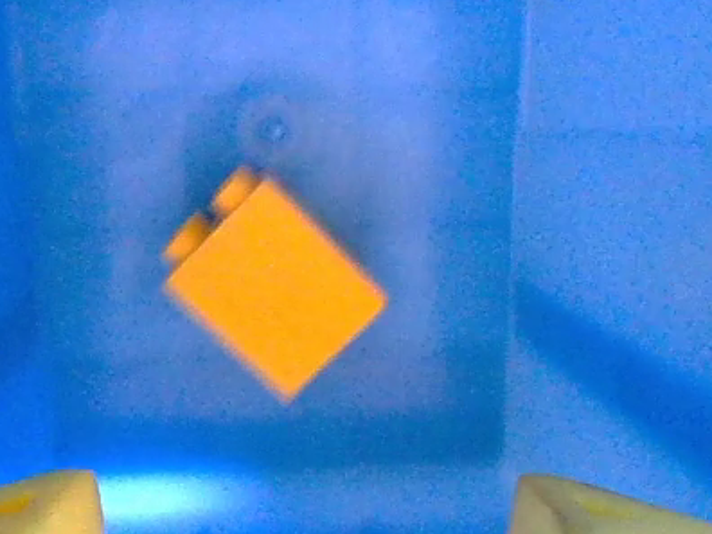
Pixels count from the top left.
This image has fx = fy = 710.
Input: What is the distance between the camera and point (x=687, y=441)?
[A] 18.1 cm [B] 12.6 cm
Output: [B] 12.6 cm
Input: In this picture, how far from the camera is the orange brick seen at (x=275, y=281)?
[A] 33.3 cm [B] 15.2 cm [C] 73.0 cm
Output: [B] 15.2 cm
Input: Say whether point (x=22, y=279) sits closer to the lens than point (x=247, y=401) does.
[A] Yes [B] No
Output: [A] Yes
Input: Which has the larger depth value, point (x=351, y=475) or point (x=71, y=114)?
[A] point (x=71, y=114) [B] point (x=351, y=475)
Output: [B] point (x=351, y=475)
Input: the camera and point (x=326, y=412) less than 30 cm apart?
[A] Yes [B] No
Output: [A] Yes
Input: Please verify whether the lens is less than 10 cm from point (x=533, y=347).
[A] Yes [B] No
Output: [B] No
